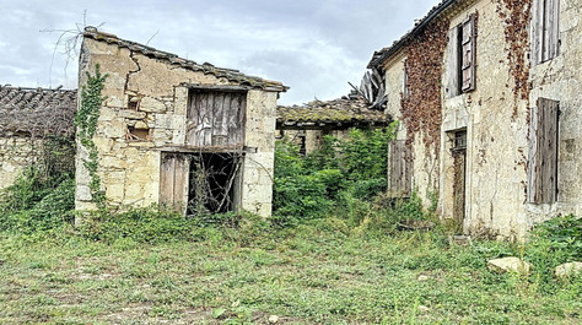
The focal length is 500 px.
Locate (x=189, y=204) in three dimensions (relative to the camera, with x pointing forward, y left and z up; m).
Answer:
(10.17, 2.07, -0.86)

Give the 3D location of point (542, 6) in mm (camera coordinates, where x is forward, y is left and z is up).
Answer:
(7626, -3816, 2362)

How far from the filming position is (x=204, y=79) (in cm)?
998

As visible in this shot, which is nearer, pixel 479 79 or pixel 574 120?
pixel 574 120

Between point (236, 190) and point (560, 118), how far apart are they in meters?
6.13

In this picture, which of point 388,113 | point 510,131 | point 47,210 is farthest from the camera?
point 388,113

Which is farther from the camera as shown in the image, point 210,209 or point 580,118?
point 210,209

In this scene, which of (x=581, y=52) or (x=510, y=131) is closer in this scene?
(x=581, y=52)

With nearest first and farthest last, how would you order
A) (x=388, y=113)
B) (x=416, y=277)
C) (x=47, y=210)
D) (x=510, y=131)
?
(x=416, y=277)
(x=510, y=131)
(x=47, y=210)
(x=388, y=113)

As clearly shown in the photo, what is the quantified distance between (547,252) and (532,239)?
0.78 m

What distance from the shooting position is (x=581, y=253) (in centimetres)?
603

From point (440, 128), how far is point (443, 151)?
552 mm

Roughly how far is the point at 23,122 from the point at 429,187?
9025mm

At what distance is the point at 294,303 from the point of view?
502cm

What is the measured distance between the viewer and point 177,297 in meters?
5.35

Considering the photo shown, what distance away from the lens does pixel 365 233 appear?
9.55 metres

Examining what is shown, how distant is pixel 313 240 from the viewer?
29.7 ft

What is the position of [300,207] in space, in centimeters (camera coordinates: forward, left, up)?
(1074, -20, -99)

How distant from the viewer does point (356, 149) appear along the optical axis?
13.1 metres

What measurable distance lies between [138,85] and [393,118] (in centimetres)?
692

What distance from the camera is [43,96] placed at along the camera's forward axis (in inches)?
545

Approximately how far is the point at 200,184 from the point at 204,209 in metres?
0.51

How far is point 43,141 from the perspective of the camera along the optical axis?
1071 cm
